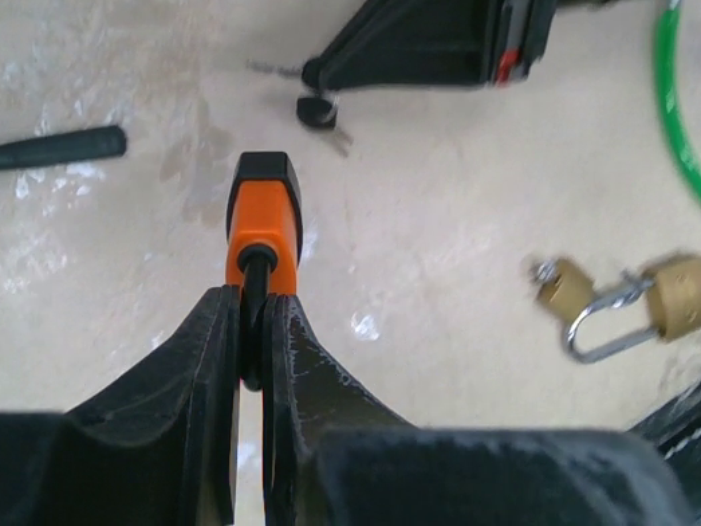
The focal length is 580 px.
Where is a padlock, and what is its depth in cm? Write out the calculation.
Pixel: (677, 297)
Edge pixels: (672, 258), (691, 332)
Size in the image = sqrt((691 - 672)^2 + (332 - 258)^2) = 76 px
True size ≈ 5.9 cm
Distance = focal length * true size / size in the image = 580 * 5.9 / 76 = 45.0 cm
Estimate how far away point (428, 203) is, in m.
0.39
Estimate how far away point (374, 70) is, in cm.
29.6
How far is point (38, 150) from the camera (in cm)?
31.1
